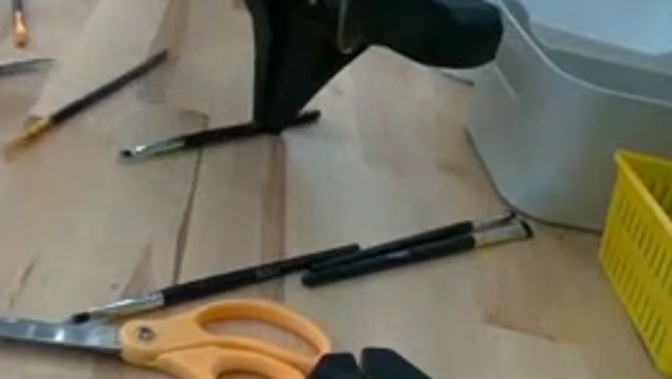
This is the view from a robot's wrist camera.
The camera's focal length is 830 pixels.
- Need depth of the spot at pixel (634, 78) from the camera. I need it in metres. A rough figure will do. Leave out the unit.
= 0.56
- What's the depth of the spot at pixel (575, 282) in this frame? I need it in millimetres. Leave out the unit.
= 407
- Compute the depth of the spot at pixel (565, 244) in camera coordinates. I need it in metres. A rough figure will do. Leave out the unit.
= 0.44
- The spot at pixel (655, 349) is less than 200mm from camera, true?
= No.
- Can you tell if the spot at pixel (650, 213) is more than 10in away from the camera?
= Yes.
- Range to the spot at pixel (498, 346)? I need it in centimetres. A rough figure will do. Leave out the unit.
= 34
